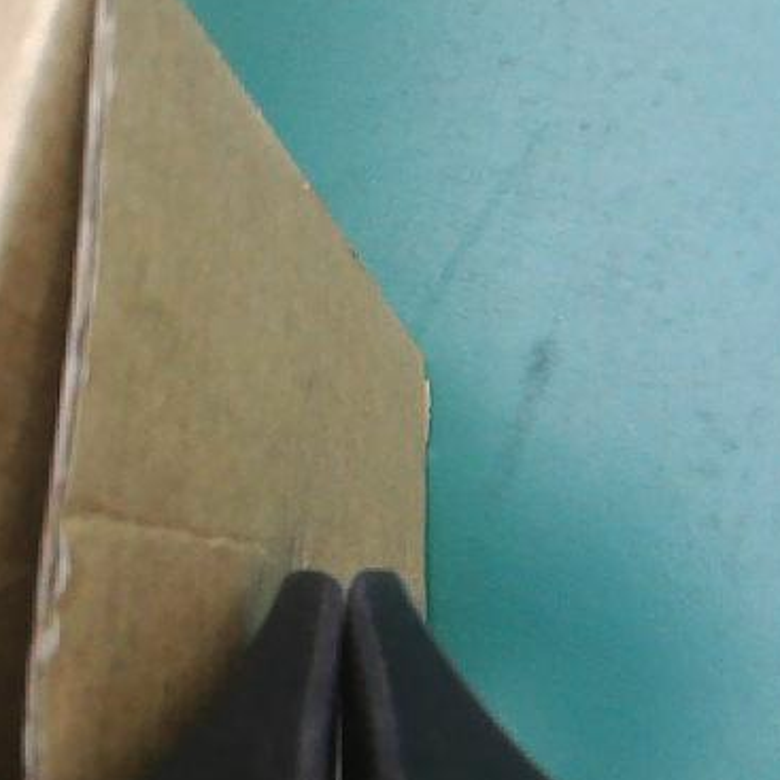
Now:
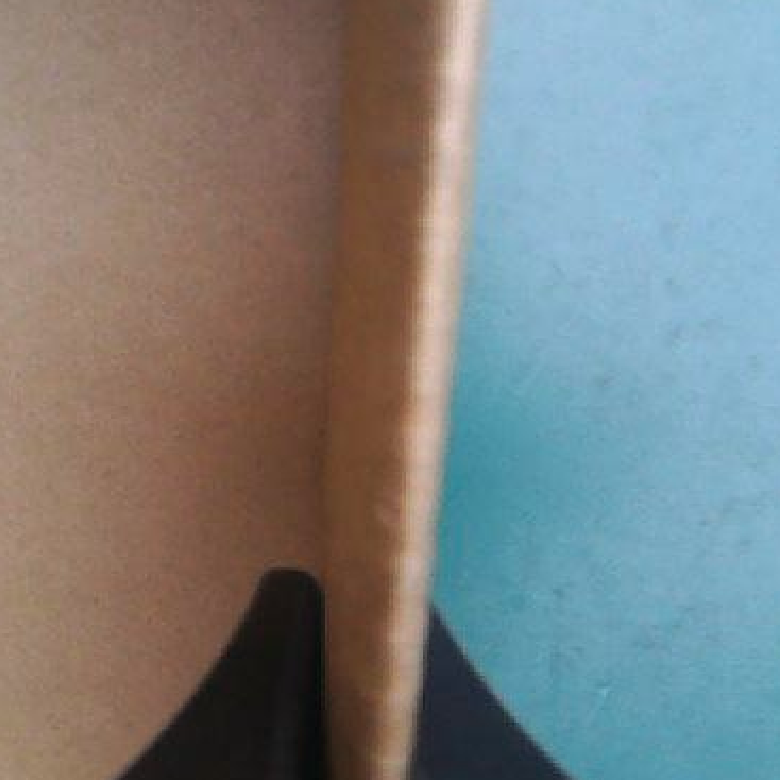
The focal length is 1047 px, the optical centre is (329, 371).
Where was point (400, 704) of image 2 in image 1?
moved
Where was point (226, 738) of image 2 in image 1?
on the gripper
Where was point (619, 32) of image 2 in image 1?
out of view
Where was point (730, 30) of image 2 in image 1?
out of view
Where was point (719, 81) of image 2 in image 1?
out of view
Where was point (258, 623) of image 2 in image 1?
on the gripper
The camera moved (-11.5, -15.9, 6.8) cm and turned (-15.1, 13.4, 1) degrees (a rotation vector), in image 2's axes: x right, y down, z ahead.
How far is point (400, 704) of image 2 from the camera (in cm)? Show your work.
In image 1: it moved, so can't triangulate
Depth: about 8.8 cm
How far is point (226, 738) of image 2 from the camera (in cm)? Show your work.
In image 1: it moves with the camera, so can't triangulate
Depth: about 8.3 cm
